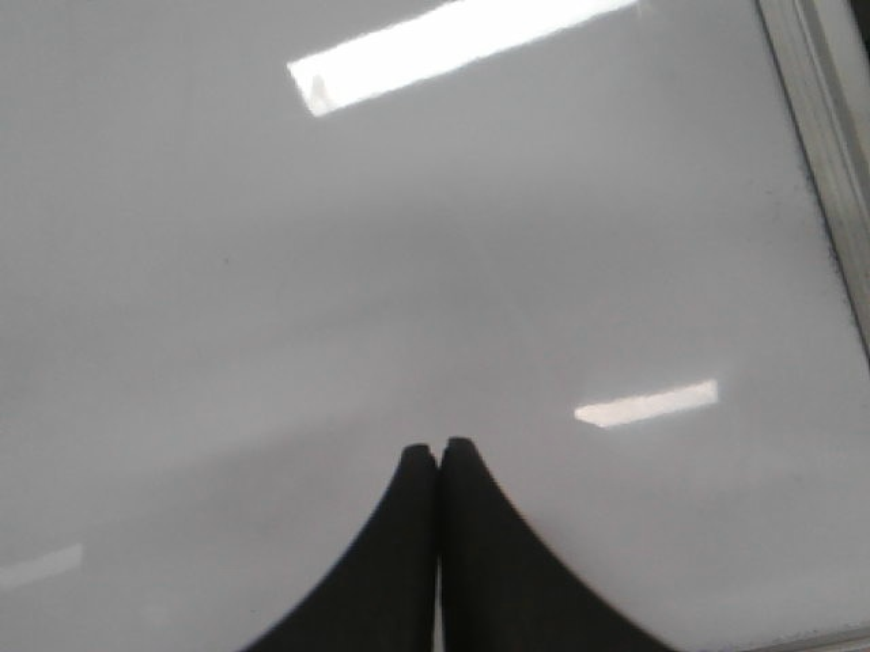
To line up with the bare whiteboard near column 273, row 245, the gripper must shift left.
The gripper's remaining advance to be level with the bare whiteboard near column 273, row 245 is 93 mm.
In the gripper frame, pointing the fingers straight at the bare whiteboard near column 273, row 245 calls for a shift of 48 mm to the left and 20 mm up.
